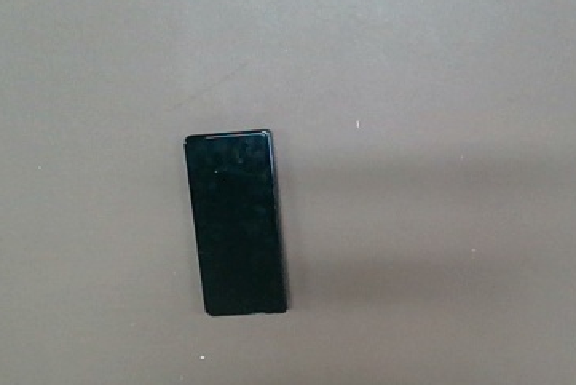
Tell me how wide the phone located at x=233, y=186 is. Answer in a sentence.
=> I'd estimate 7.1 cm.
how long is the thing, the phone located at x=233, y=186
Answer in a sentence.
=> It comes to about 15.6 cm.
